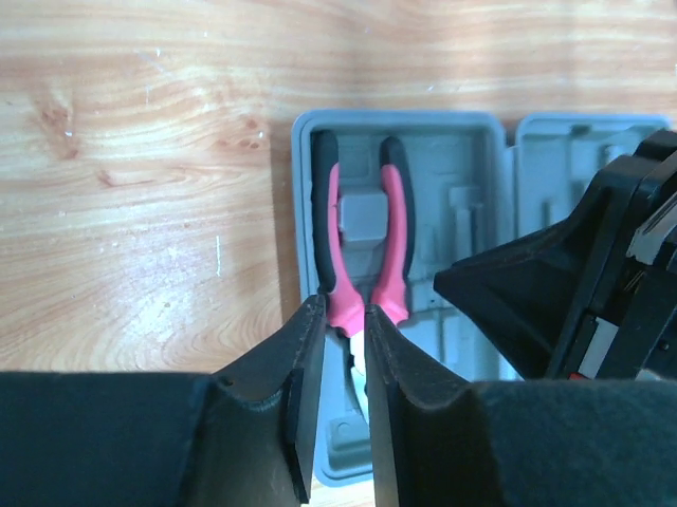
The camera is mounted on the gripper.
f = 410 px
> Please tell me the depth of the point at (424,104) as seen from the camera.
0.246 metres
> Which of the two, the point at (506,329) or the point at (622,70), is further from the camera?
The point at (622,70)
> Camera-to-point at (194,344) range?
0.222 metres
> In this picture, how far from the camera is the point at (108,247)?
0.207 metres
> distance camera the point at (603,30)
0.275 metres
